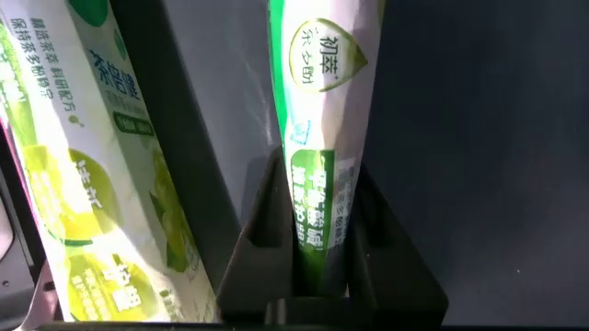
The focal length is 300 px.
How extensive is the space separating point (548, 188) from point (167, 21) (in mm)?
205

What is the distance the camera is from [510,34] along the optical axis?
0.141 metres

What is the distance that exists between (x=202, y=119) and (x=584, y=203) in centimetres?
20.0

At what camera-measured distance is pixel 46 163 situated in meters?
0.087

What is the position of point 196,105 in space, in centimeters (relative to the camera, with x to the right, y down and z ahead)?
(-4.4, -2.8, 13.9)

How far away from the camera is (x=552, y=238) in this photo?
15.8 centimetres

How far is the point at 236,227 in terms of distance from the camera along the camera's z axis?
0.480 feet

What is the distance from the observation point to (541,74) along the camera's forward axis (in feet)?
0.479

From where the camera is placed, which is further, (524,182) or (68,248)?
(524,182)

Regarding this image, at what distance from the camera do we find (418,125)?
0.146 meters

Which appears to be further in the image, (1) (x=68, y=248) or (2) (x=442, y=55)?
(2) (x=442, y=55)

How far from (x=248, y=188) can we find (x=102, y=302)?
72 mm

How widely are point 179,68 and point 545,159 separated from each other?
0.612ft

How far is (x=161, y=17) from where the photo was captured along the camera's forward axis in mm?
135

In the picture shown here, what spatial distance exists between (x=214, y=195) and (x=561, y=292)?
191 millimetres

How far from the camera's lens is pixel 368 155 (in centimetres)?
15.2

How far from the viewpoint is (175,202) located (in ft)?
0.446

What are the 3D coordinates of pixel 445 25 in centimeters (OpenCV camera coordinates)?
(7.2, -6.6, 13.9)

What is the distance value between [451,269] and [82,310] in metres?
0.163

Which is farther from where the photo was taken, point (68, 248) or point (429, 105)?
point (429, 105)

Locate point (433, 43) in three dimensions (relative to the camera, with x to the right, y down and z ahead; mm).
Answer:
(67, -58, 141)
